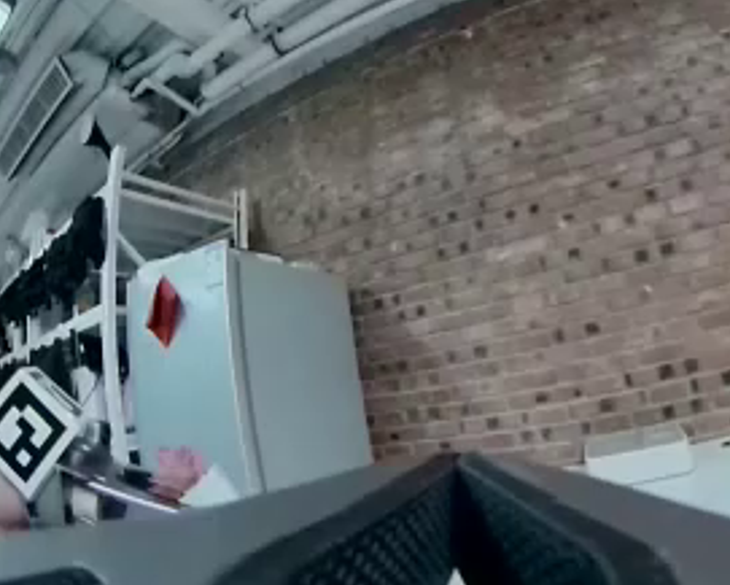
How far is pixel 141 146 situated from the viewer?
2.243 metres

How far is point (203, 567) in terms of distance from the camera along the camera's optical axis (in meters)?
0.060

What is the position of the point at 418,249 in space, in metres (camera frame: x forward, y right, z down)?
(1.409, 0.186, -0.150)

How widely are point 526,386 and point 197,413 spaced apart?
927 millimetres

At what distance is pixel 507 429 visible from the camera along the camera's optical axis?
3.895 feet

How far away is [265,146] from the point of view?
6.298ft

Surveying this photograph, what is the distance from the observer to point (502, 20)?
1305 millimetres

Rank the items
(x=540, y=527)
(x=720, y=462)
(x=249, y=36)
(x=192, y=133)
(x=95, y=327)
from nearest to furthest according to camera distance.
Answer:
(x=540, y=527)
(x=720, y=462)
(x=95, y=327)
(x=249, y=36)
(x=192, y=133)

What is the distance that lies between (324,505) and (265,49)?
192.1 centimetres

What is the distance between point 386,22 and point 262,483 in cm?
176.8

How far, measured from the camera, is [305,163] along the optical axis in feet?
5.763

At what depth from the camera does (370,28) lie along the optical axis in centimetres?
160.7

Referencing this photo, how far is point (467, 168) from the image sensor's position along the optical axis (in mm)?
1332

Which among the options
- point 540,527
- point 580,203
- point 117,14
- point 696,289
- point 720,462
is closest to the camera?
point 540,527

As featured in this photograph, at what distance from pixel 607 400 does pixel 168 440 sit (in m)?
1.254

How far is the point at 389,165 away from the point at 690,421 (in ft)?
4.418

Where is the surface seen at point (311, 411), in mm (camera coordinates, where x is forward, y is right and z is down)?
(1184, -160, 340)

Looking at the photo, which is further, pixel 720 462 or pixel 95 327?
pixel 95 327

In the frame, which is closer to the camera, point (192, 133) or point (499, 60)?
point (499, 60)

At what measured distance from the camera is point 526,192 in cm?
120.8

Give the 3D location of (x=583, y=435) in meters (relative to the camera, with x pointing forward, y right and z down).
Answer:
(1.059, 0.624, 0.442)

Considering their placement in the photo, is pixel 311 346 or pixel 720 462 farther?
pixel 311 346

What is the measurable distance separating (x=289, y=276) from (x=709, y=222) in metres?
1.273
